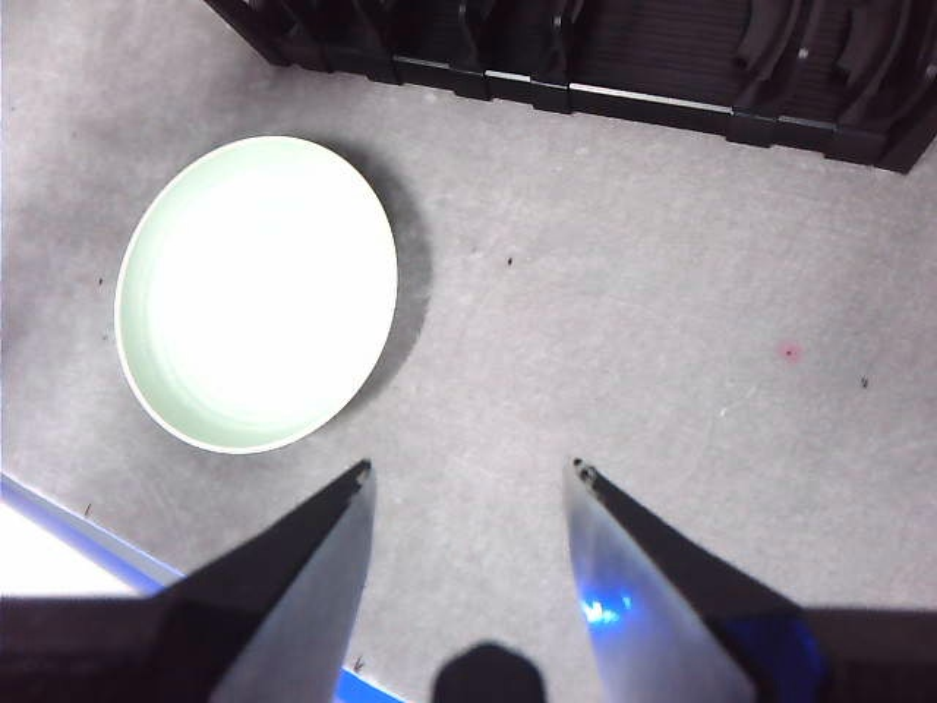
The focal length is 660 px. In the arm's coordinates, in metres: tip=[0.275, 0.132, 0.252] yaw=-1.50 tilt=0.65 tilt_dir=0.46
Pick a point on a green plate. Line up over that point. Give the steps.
Green plate: at (256, 293)
Going straight down, the gripper lands at: (596, 490)
Error right in the picture ≈ -0.220 m
Error up in the picture ≈ 0.126 m
Picture right, in the arm's axes = (cos(yaw), sin(yaw)) = (cos(-1.50), sin(-1.50)) = (0.071, -0.997)
Picture up, in the arm's axes = (-sin(yaw), cos(yaw)) = (0.997, 0.071)
Move = error right × picture right + error up × picture up = -0.220 × (0.071, -0.997) + 0.126 × (0.997, 0.071) = (0.110, 0.228) m
New position = tip + move = (0.275, 0.132) + (0.110, 0.228) = (0.385, 0.360) m
Distance to move = √(0.110² + 0.228²) = 0.253 m
Lined up already (within 0.02 m)? 0.253 ≥ 0.02, so no
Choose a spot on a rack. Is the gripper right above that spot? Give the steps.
Rack: at (615, 59)
Going straight down, the gripper lands at: (596, 490)
Error right in the picture ≈ 0.019 m
Error up in the picture ≈ 0.244 m
Picture right, in the arm's axes = (cos(yaw), sin(yaw)) = (cos(-1.50), sin(-1.50)) = (0.071, -0.997)
Picture up, in the arm's axes = (-sin(yaw), cos(yaw)) = (0.997, 0.071)
Move = error right × picture right + error up × picture up = 0.019 × (0.071, -0.997) + 0.244 × (0.997, 0.071) = (0.245, -0.002) m
New position = tip + move = (0.275, 0.132) + (0.245, -0.002) = (0.520, 0.130) m
Distance to move = √(0.245² + (-0.002)²) = 0.245 m
Lined up (within 0.02 m)? 0.245 ≥ 0.02, so no
